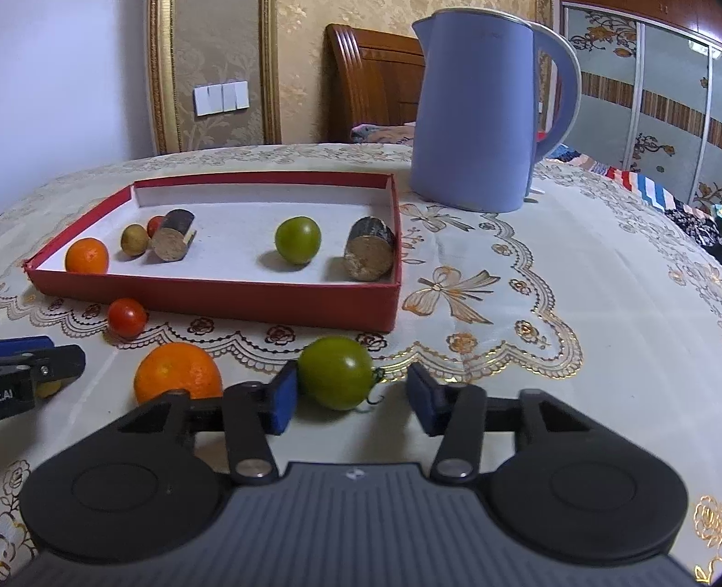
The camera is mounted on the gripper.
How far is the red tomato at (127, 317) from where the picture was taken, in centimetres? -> 17.7 centimetres
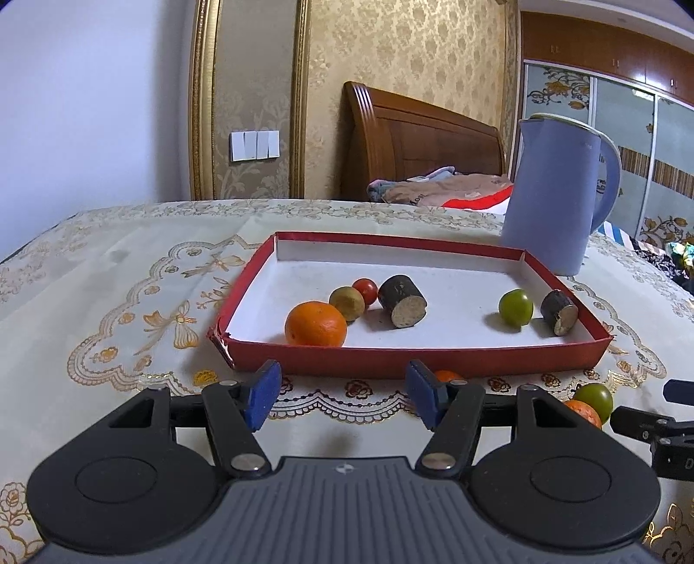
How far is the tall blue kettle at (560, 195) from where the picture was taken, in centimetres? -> 37.7 centimetres
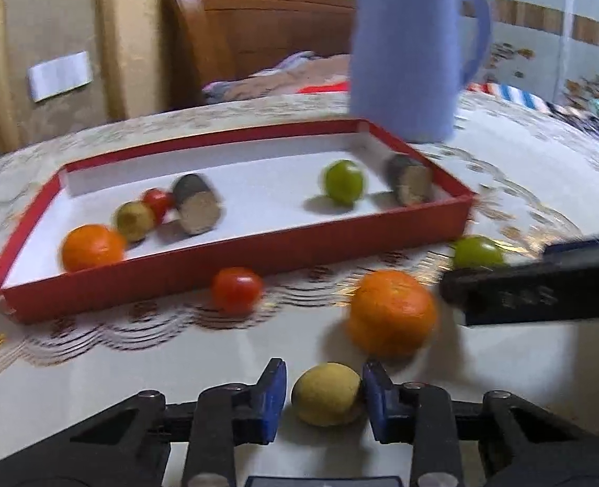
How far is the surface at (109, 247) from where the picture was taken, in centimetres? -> 21.8 centimetres
